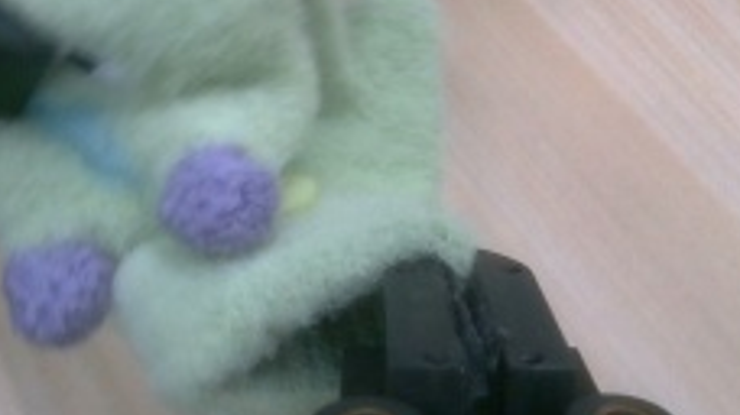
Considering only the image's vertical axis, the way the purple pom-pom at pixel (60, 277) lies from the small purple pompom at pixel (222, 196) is down.
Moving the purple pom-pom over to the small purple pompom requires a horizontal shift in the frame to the right.
